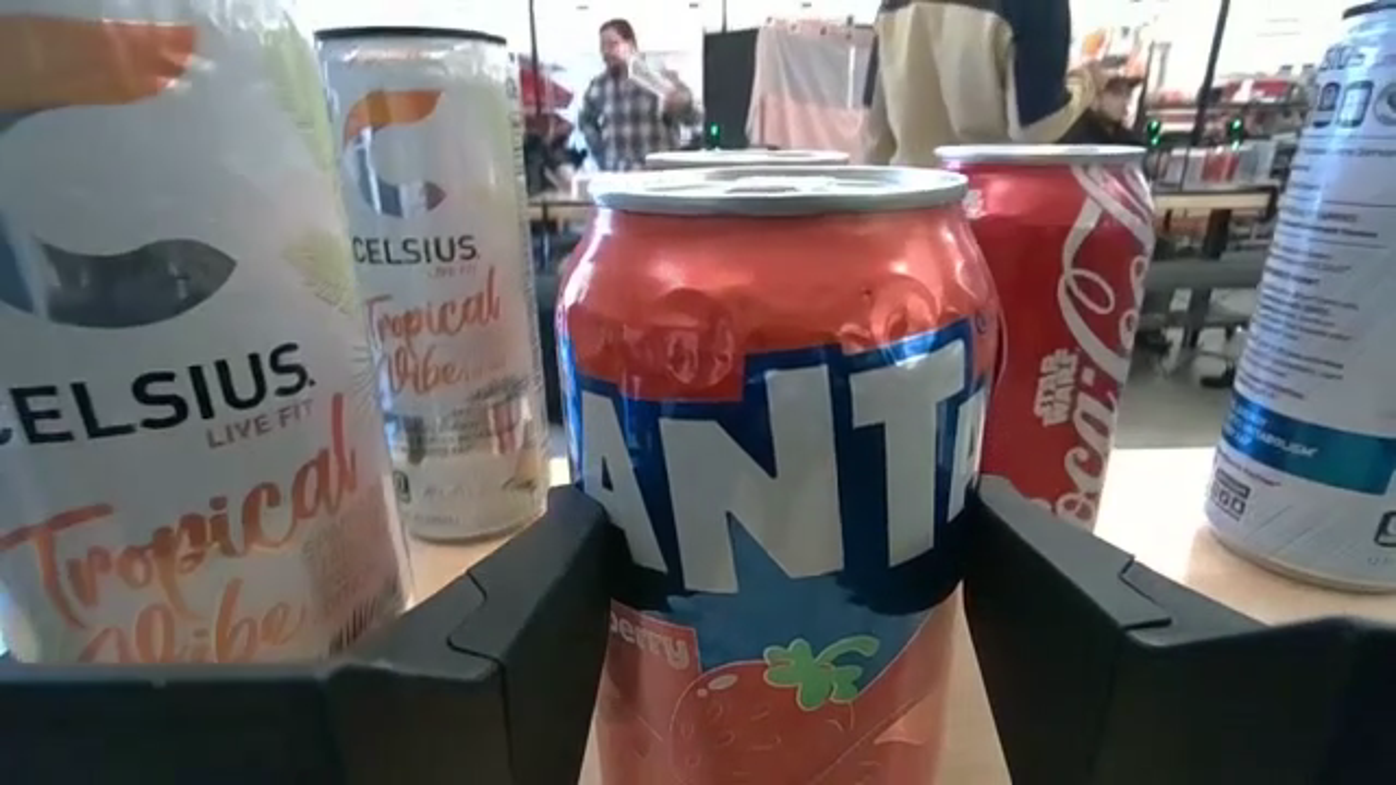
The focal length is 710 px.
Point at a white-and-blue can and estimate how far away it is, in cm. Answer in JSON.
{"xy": [1320, 308], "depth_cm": 19.0}
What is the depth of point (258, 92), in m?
0.092
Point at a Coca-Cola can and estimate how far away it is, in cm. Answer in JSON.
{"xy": [1069, 328], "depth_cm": 18.3}
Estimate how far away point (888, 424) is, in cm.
8.4
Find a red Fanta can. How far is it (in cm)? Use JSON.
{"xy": [775, 461], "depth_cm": 8.3}
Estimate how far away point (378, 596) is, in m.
0.117
